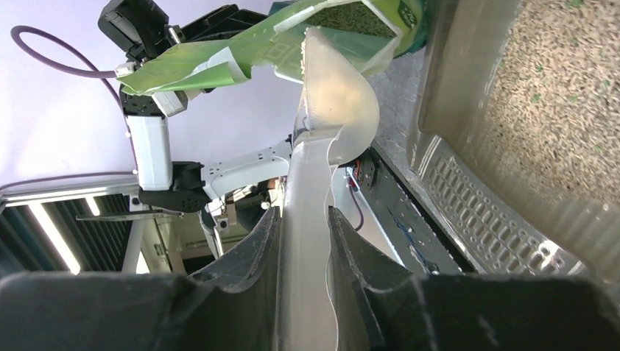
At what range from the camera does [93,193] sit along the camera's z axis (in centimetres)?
91.4

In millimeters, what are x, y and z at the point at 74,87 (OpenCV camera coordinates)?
(-574, -213, 764)

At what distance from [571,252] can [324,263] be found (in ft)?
0.64

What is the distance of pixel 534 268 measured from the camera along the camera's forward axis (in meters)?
0.23

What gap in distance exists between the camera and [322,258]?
0.396 ft

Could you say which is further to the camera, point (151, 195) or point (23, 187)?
point (23, 187)

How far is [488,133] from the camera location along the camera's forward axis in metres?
0.34

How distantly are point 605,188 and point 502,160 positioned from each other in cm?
9.6

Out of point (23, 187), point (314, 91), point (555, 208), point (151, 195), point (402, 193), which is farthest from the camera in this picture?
point (23, 187)

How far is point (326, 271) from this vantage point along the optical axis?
0.12 metres

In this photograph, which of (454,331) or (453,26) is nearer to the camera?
(454,331)

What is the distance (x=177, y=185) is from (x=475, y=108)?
0.53m

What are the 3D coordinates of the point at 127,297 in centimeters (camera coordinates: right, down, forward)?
(-1.9, 1.3, 3.2)

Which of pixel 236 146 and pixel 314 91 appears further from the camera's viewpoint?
pixel 236 146

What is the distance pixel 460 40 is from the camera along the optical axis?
0.999ft

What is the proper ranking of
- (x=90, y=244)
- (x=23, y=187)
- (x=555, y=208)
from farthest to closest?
1. (x=90, y=244)
2. (x=23, y=187)
3. (x=555, y=208)

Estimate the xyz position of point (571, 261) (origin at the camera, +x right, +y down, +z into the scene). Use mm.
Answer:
(174, 58, 210)

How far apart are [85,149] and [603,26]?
1042mm

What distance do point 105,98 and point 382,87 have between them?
2.255ft

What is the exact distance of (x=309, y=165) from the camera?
15.0 centimetres

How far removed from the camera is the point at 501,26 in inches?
11.89

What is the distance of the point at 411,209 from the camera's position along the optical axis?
1.721 feet

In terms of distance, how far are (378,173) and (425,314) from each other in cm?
59.6
